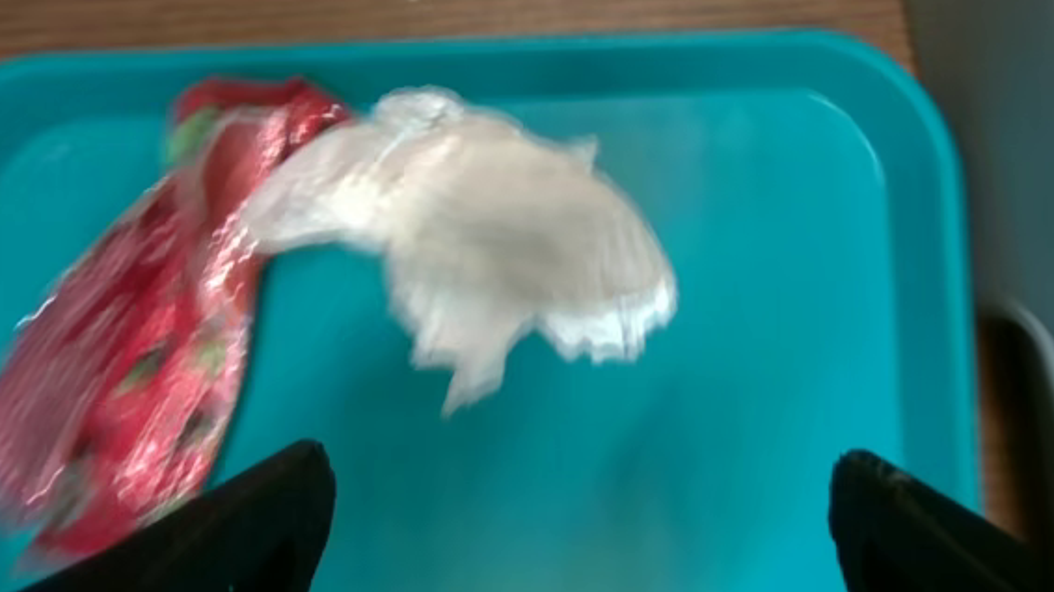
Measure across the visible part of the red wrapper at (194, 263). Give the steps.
True span ~ 12.4 cm
Opposite edges: (47, 517), (301, 81)
Span in the image = sqrt((301 - 47)**2 + (517 - 81)**2) = 505 px
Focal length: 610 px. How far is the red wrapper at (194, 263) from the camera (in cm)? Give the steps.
Depth = focal length * true span / span in the image = 610 * 12.4 / 505 = 15.0 cm
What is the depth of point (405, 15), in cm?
18.6
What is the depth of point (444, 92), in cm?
18.0
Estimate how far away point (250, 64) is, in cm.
16.5
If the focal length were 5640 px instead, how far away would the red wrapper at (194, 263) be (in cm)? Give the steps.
Depth = focal length * true span / span in the image = 5640 * 12.4 / 505 = 138.5 cm
